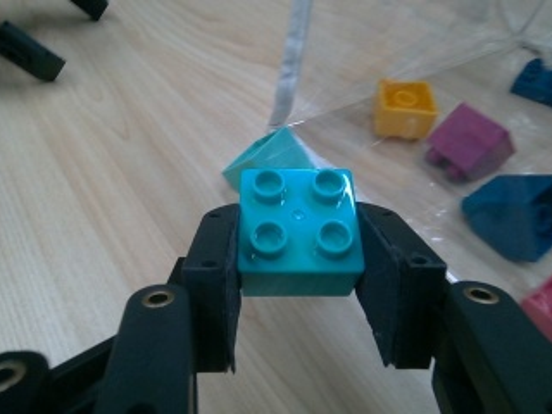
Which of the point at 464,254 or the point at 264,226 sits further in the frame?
the point at 464,254

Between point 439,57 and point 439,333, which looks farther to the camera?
point 439,57

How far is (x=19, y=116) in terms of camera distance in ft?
0.794

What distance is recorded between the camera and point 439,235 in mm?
194

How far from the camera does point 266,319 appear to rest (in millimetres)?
163

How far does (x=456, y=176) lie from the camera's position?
8.65 inches

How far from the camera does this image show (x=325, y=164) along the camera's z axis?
0.727ft

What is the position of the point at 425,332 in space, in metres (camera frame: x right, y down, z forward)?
(0.030, 0.025, 0.076)

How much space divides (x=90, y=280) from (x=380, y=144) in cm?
18.0

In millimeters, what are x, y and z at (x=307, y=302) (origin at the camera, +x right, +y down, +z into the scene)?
(14, 43, 169)

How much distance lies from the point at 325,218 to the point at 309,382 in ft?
0.268

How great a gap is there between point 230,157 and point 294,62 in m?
0.065

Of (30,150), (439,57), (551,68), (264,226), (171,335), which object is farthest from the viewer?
(439,57)

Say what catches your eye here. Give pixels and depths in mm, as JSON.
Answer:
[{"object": "teal four-stud brick", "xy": [299, 232], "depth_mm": 97}, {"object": "yellow brick", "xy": [404, 107], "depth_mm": 225}, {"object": "counter", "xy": [31, 199], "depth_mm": 200}]

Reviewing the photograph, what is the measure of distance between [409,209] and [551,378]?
15.9cm

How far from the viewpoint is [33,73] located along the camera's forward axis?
25.6 cm

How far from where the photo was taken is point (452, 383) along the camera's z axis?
6.9cm

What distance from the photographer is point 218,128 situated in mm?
240
